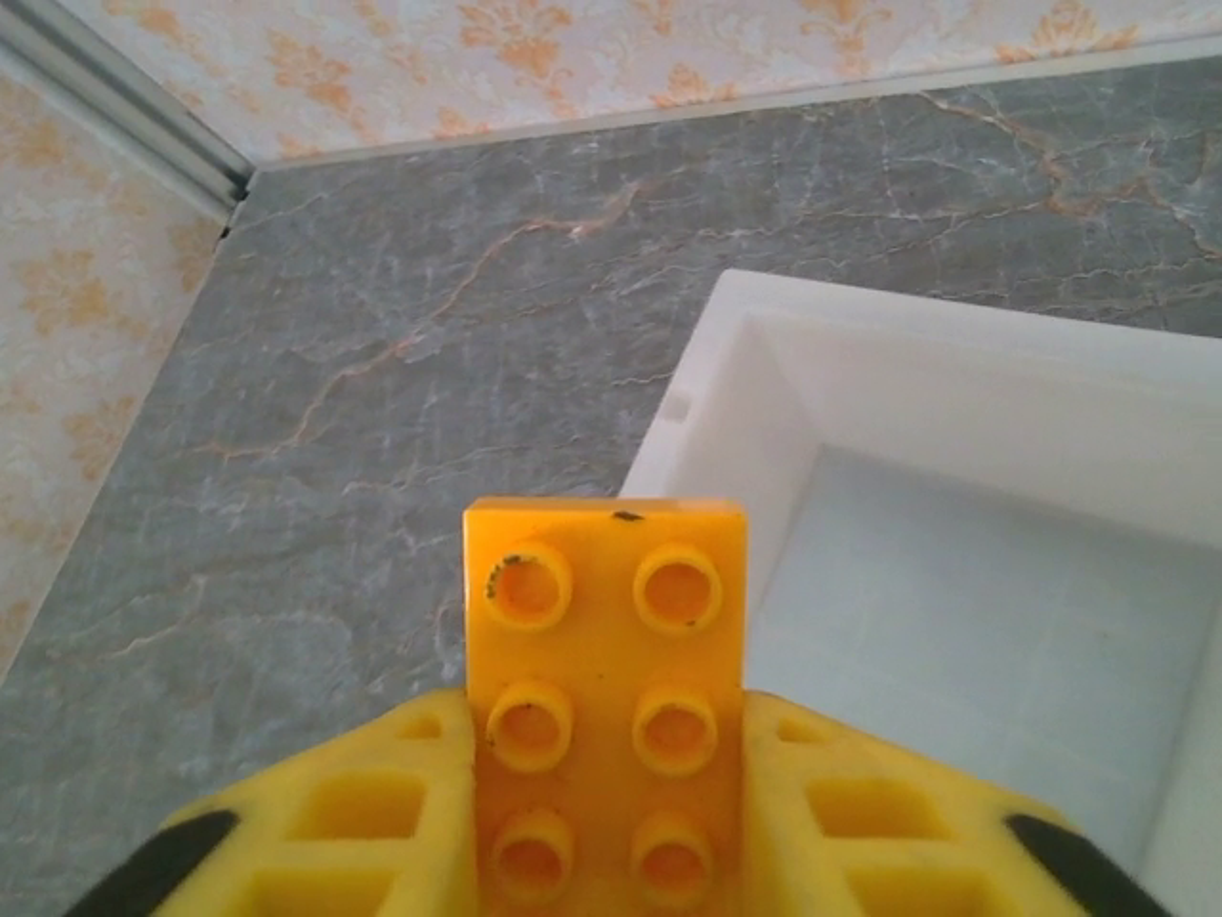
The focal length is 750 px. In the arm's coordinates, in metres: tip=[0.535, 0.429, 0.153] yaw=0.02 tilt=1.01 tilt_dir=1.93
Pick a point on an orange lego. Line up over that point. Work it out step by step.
Orange lego: at (604, 602)
Spot straight below the gripper: (621, 733)
Error right in the picture ≈ 0.008 m (measured in the arm's xy plane; from this camera angle, the point appears left of the landing spot)
Error up in the picture ≈ 0.011 m
Picture right, in the arm's axes = (cos(yaw), sin(yaw)) = (cos(0.02), sin(0.02)) = (1.000, 0.020)
Picture up, in the arm's axes = (-sin(yaw), cos(yaw)) = (-0.020, 1.000)
Move = error right × picture right + error up × picture up = 0.008 × (1.000, 0.020) + 0.011 × (-0.020, 1.000) = (0.008, 0.011) m
New position = tip + move = (0.535, 0.429) + (0.008, 0.011) = (0.543, 0.440) m
Length of the move = √(0.008² + 0.011²) = 0.014 m
Lined up before moving (within 0.02 m)? 0.014 < 0.02, so yes
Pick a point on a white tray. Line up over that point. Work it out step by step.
White tray: at (978, 488)
Spot straight below the gripper: (621, 733)
Error right in the picture ≈ 0.046 m
Error up in the picture ≈ 0.069 m
Picture right, in the arm's axes = (cos(yaw), sin(yaw)) = (cos(0.02), sin(0.02)) = (1.000, 0.020)
Picture up, in the arm's axes = (-sin(yaw), cos(yaw)) = (-0.020, 1.000)
Move = error right × picture right + error up × picture up = 0.046 × (1.000, 0.020) + 0.069 × (-0.020, 1.000) = (0.045, 0.070) m
New position = tip + move = (0.535, 0.429) + (0.045, 0.070) = (0.580, 0.499) m
Length of the move = √(0.045² + 0.070²) = 0.083 m
Lined up before moving (within 0.02 m)? 0.083 ≥ 0.02, so no
